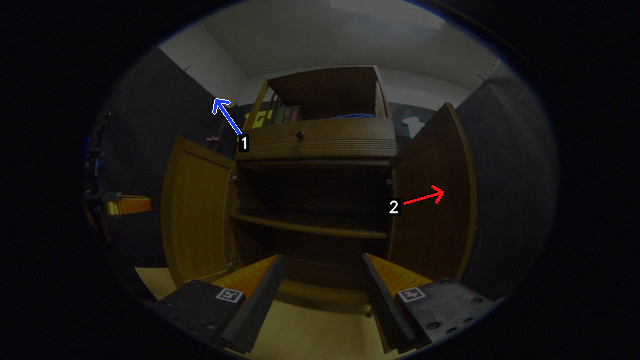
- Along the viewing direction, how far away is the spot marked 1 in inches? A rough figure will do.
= 37
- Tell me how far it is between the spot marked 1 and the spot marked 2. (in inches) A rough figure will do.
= 60
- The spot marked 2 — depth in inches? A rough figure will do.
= 8
